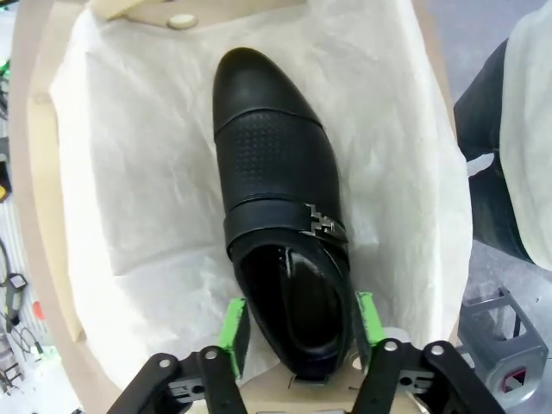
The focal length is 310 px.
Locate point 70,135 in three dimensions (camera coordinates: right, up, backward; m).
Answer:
(-0.166, 0.064, -0.209)

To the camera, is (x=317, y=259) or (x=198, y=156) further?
(x=198, y=156)

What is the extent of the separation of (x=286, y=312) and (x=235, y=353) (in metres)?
0.121

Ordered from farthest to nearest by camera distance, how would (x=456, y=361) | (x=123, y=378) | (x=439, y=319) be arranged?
(x=123, y=378) → (x=439, y=319) → (x=456, y=361)

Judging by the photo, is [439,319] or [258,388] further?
[258,388]

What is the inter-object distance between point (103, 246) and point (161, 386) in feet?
0.454

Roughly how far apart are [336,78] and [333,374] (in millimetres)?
254

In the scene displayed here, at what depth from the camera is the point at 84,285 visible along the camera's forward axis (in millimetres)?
284

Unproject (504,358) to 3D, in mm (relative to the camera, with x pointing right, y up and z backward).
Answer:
(708, -445, -700)

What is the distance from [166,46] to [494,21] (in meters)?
1.417

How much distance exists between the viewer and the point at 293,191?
0.204 m

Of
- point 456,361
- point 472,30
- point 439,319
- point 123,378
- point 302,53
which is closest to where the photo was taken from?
point 456,361

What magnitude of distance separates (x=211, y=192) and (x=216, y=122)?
6.6 centimetres

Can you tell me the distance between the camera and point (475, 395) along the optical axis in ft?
0.215

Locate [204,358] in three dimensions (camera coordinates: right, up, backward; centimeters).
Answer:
(-2.3, -4.7, -9.4)

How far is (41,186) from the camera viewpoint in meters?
0.316

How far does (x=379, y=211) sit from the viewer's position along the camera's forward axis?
0.762 feet

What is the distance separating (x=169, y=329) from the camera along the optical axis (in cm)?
21.2

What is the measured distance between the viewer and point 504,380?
699mm

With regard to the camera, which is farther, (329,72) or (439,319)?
(329,72)

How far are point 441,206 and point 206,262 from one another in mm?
184

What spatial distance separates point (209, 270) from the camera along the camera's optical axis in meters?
0.252

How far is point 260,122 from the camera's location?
0.709ft
